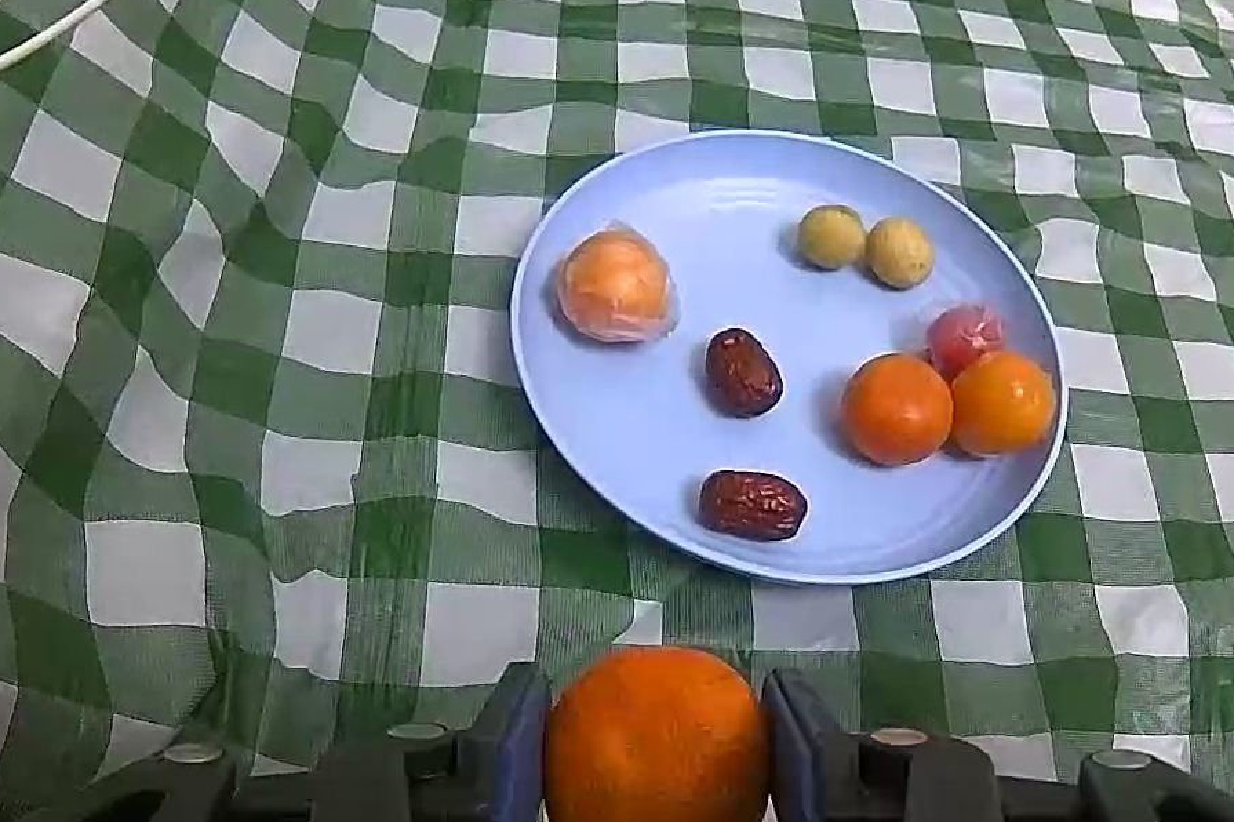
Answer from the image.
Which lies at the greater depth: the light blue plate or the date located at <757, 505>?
the light blue plate

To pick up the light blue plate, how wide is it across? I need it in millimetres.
195 mm

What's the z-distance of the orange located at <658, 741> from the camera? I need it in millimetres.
123 mm

